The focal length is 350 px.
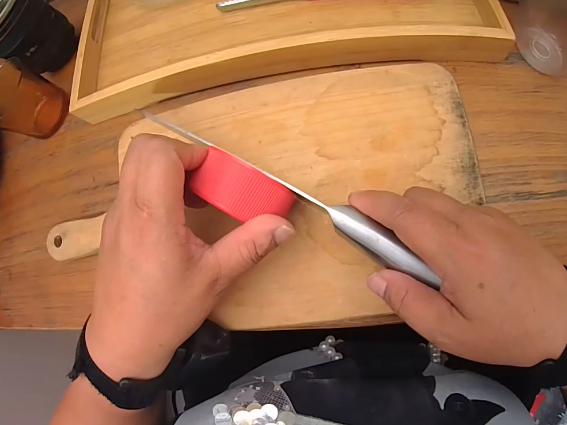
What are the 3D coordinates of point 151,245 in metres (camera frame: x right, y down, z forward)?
(-0.063, 0.015, 0.161)

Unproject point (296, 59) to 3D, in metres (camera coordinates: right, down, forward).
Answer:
(0.012, -0.119, 0.256)

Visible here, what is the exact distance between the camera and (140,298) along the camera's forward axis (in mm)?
162

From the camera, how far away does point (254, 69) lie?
26.2 cm

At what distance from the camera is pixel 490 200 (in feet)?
0.76

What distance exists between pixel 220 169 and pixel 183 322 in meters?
0.09

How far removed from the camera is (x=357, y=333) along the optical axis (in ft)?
1.07

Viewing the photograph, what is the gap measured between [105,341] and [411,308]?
16.7cm

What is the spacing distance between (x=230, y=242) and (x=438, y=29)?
21.2 centimetres

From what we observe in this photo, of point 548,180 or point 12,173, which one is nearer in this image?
point 548,180

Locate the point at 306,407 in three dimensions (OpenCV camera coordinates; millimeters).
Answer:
(14, 111, 180)

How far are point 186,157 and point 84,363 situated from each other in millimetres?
140

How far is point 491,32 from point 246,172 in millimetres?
216

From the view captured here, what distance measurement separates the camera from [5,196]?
12.54 inches

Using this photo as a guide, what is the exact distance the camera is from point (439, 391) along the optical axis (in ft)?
0.58

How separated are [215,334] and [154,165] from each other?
0.12 m

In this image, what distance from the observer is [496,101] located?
24.0cm

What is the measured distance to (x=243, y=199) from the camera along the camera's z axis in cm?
19.2

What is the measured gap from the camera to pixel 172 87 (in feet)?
0.88
